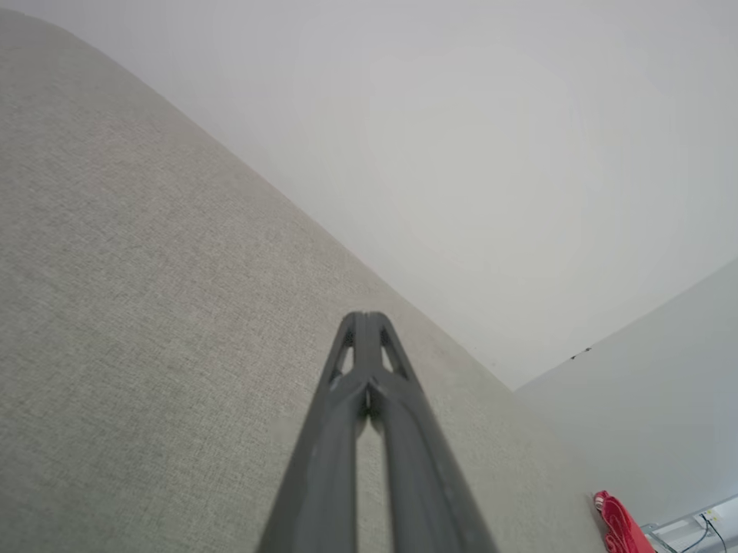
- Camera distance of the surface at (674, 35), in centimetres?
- Around 49.2 cm
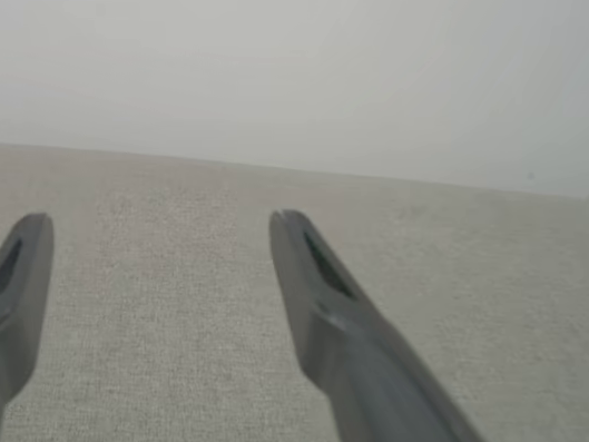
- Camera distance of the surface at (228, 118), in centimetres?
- Around 71.0 cm
